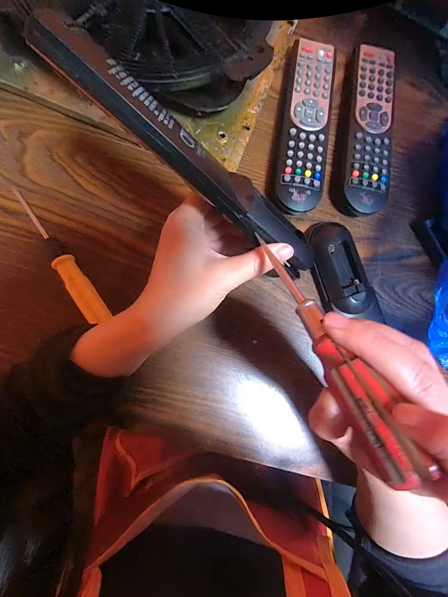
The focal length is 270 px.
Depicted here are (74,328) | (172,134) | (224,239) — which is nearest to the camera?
(172,134)

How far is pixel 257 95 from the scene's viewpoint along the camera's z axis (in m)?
0.294

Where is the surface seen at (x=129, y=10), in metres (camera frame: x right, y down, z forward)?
(-0.078, -0.239, 0.228)

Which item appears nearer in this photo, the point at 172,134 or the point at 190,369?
the point at 172,134

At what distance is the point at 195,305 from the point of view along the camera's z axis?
18.3 cm

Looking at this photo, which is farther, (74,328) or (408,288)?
(408,288)

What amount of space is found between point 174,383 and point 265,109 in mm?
305

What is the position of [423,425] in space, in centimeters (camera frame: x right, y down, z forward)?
(7.1, 4.5, 9.5)

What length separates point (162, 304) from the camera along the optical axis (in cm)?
18.2

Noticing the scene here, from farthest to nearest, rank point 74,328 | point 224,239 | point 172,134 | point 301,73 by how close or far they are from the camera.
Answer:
1. point 301,73
2. point 224,239
3. point 74,328
4. point 172,134

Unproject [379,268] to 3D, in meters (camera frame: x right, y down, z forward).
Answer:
(0.170, -0.032, 0.296)

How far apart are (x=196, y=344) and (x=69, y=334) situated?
112 mm

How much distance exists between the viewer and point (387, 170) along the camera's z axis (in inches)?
11.00

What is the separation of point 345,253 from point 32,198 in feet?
1.018

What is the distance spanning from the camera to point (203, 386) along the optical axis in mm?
262

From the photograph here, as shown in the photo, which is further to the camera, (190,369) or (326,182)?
(326,182)

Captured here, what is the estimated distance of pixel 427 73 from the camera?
319 millimetres

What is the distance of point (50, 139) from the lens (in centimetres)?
27.0

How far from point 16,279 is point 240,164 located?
247 millimetres

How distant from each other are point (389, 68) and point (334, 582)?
0.453m

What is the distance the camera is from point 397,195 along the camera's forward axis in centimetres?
30.3

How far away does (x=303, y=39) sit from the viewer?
0.294 metres

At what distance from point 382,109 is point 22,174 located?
37.2 centimetres
